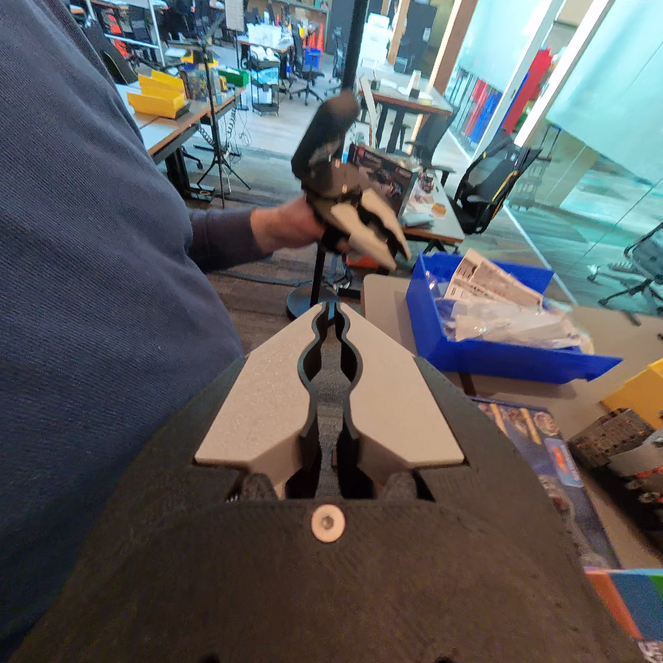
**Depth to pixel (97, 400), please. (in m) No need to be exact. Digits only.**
0.15

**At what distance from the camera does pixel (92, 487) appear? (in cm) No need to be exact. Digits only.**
15

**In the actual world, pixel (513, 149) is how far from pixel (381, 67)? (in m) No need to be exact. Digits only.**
4.42

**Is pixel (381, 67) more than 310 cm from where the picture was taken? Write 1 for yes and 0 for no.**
1

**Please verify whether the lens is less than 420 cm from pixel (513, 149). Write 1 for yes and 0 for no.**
1

